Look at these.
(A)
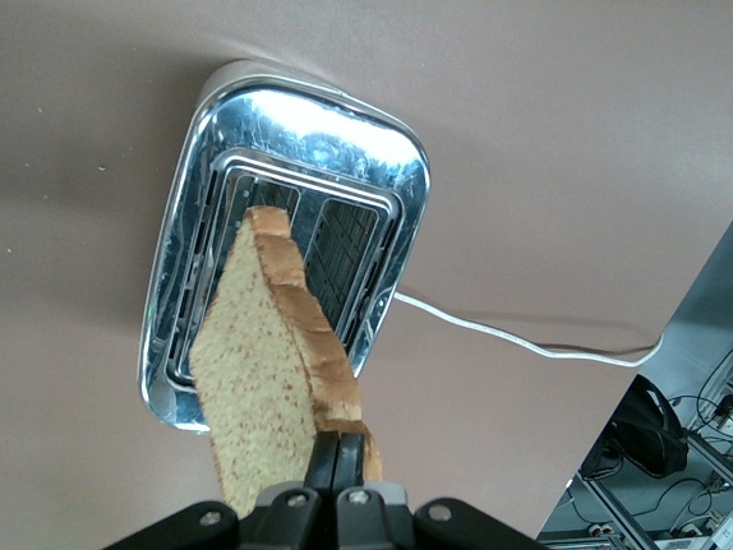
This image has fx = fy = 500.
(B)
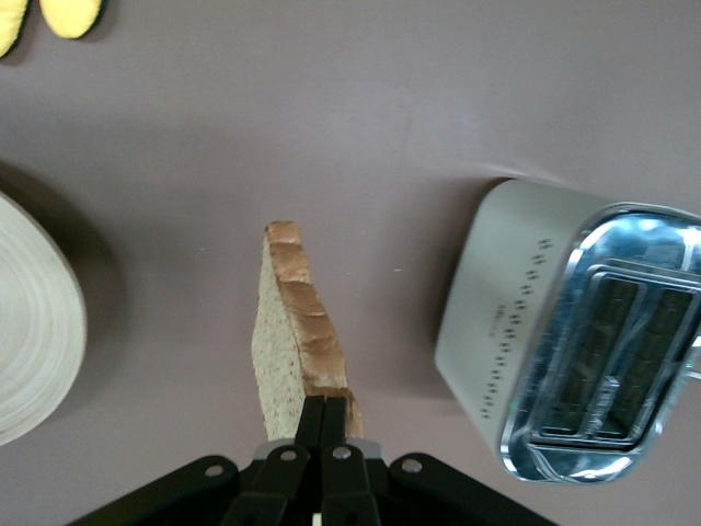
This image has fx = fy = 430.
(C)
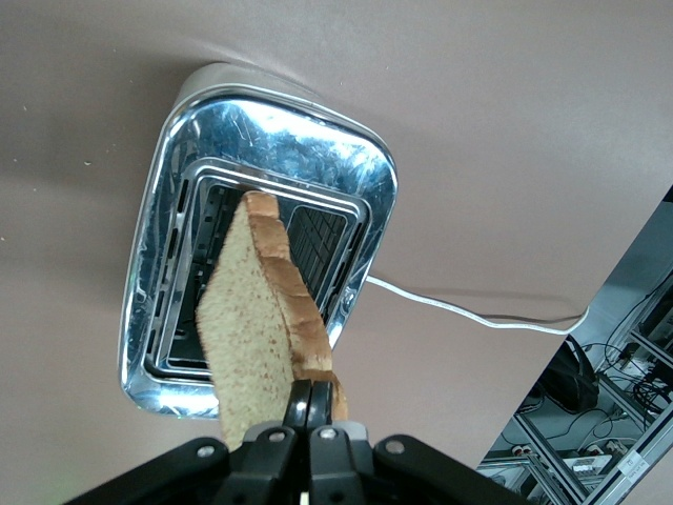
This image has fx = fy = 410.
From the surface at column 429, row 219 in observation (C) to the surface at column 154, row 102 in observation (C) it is 32.3 centimeters.
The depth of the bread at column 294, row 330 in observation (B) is 17.2 centimeters.
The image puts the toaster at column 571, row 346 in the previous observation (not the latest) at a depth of 32.4 centimeters.
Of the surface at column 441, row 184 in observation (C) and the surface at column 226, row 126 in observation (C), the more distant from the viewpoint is the surface at column 441, row 184 in observation (C).
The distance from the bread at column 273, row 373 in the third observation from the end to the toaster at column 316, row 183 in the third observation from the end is 13.5 centimeters.
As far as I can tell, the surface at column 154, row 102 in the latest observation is 35.9 centimeters from the camera.
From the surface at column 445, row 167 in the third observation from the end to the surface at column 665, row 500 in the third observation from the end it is 269.7 centimeters.
